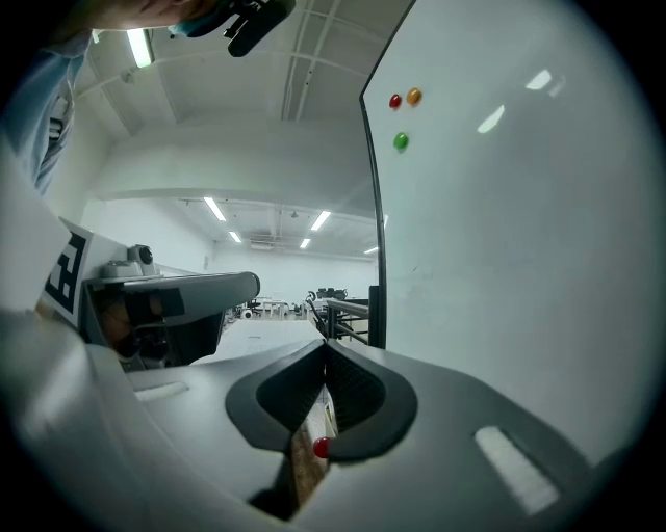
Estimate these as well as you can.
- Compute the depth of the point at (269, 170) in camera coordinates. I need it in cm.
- It's about 163.7 cm away.
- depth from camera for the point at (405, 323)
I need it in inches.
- Around 7.9 in.
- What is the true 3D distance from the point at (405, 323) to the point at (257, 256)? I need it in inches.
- Close to 221.9 in.
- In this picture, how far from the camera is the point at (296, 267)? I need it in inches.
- 205.4 in.
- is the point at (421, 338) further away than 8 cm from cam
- Yes
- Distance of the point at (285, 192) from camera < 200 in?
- Yes
